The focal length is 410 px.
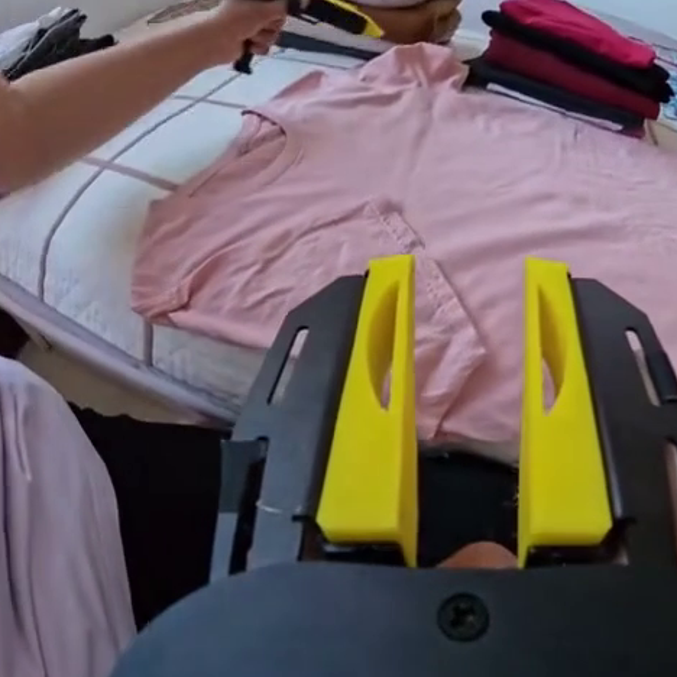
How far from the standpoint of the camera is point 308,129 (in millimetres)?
519

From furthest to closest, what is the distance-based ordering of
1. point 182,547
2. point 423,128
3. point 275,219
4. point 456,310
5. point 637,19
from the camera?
point 637,19
point 423,128
point 275,219
point 456,310
point 182,547

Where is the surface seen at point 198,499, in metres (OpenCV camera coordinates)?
(-0.118, 0.126, 0.316)

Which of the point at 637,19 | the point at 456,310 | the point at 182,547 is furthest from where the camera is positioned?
the point at 637,19

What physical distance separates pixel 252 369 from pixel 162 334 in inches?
4.49

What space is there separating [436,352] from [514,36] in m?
0.60

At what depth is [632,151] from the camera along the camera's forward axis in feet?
1.70

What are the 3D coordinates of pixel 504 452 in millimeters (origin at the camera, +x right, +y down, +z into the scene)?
(144, 105, 336)

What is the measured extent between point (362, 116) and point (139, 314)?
390mm

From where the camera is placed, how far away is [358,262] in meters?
0.38

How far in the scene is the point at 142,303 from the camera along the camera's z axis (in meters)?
0.41

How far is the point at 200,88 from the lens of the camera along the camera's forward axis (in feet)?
2.12

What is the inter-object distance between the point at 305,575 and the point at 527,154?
586 mm

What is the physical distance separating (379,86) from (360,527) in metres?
0.68

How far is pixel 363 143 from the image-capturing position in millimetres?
495

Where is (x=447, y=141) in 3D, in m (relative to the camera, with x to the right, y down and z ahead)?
(0.135, -0.268, 0.497)

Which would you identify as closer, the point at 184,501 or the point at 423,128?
the point at 184,501

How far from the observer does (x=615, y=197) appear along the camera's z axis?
1.430 ft

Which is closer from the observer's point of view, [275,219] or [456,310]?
[456,310]

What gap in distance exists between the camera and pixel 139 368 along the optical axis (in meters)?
0.47

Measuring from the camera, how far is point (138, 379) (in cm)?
48.9

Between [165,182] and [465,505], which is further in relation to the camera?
[165,182]

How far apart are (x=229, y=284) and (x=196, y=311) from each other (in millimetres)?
42
